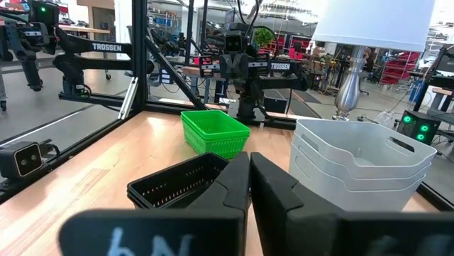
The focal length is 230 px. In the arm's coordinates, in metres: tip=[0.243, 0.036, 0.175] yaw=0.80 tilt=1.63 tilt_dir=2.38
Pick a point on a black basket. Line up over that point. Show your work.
Black basket: pixel (177, 185)
Spot straight below the gripper: below the image
Gap right in the image ≈ -0.073 m
Gap up in the image ≈ 0.213 m
Image right, in the arm's axes = (cos(yaw), sin(yaw)) = (cos(0.80), sin(0.80)) = (0.697, 0.717)
Image up, in the arm's axes = (-sin(yaw), cos(yaw)) = (-0.717, 0.697)
Move = gap right × image right + gap up × image up = -0.073 × (0.697, 0.717) + 0.213 × (-0.717, 0.697) = (-0.204, 0.096) m
New position = tip + move = (0.243, 0.036) + (-0.204, 0.096) = (0.039, 0.132) m
Distance to move = √((-0.204)² + 0.096²) = 0.225 m
Lined up before moving (within 0.02 m)? 0.225 ≥ 0.02, so no
